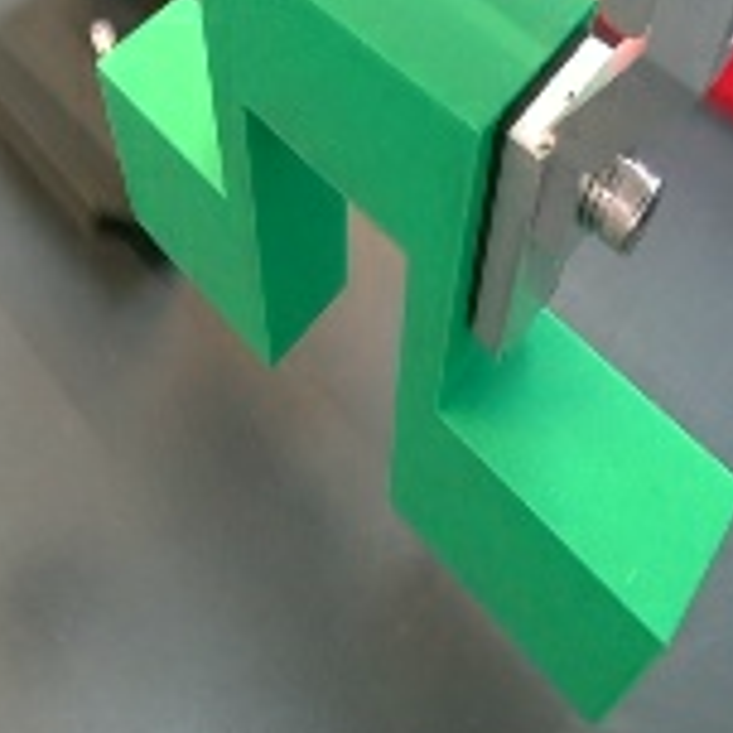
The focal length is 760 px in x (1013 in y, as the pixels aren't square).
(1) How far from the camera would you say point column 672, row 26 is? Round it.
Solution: I'd say 0.09 m.
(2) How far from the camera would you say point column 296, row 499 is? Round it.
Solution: I'd say 0.23 m.
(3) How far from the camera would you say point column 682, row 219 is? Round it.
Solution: I'd say 0.28 m.
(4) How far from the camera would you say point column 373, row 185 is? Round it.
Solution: I'd say 0.13 m.
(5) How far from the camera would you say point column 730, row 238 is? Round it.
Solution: I'd say 0.28 m.
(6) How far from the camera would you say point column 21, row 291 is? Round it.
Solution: I'd say 0.26 m.
